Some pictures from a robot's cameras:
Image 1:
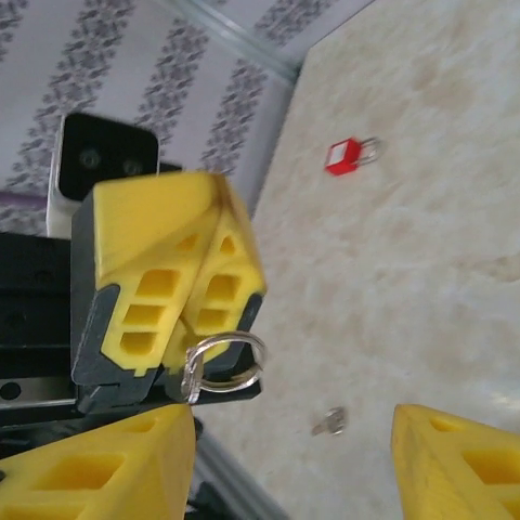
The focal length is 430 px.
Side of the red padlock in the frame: right.
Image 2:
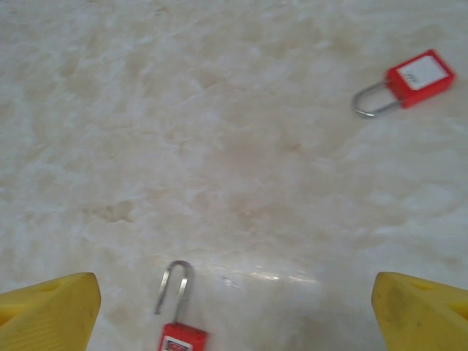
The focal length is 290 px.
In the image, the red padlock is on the right.
